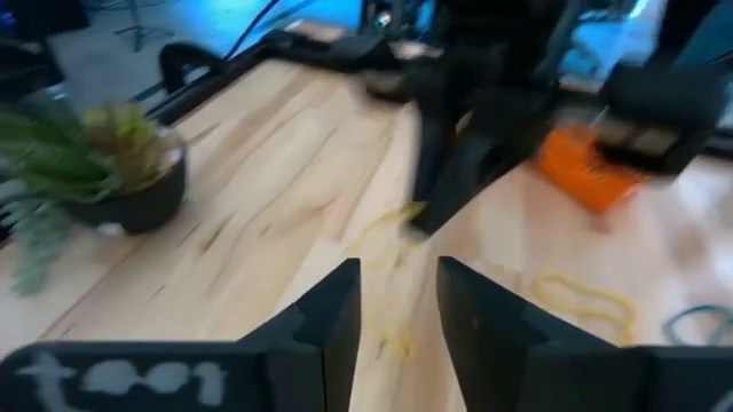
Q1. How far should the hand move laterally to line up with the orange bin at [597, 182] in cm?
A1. 22.1 centimetres to the right

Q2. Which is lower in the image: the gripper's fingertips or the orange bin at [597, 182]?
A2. the gripper's fingertips

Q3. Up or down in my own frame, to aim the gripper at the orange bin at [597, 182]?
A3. down

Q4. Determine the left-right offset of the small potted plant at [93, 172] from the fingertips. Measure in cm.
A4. 19.3 centimetres to the left

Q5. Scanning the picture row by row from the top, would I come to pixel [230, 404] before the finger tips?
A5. no

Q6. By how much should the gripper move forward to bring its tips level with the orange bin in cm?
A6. 26.6 centimetres

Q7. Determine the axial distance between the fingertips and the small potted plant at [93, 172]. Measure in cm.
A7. 14.0 centimetres

